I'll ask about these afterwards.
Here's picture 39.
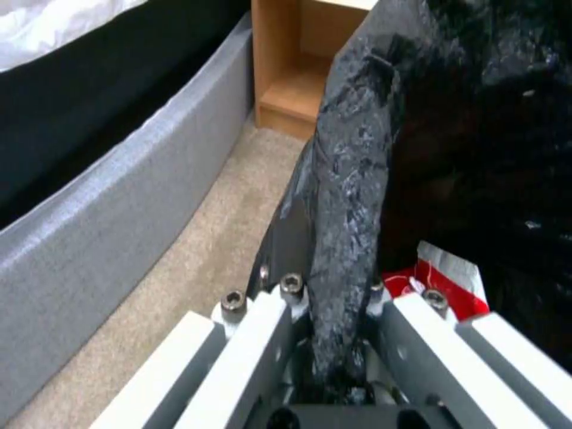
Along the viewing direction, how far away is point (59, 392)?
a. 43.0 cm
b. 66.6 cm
a
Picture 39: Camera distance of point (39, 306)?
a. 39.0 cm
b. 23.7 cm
a
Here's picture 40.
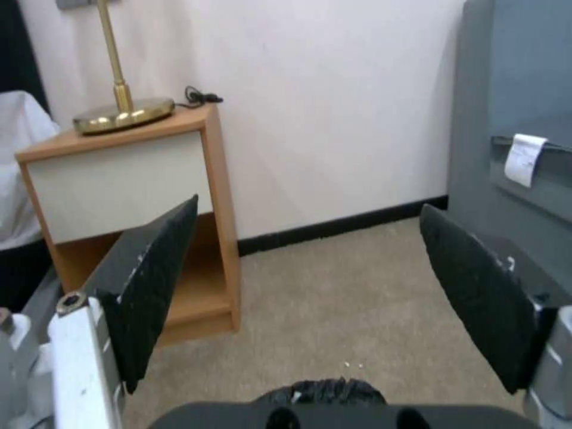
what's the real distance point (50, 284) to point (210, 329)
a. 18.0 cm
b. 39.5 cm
b
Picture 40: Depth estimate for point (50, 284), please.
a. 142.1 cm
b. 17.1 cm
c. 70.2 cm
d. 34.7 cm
c
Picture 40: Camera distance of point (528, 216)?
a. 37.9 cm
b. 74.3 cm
b
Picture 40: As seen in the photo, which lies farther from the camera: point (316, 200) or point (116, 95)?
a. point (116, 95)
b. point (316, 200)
b
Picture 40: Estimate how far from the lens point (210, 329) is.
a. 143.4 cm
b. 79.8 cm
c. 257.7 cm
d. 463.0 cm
b
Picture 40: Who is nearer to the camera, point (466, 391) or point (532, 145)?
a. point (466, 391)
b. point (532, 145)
a
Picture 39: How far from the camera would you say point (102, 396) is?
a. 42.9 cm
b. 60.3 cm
a
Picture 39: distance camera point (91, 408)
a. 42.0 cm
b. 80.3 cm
a
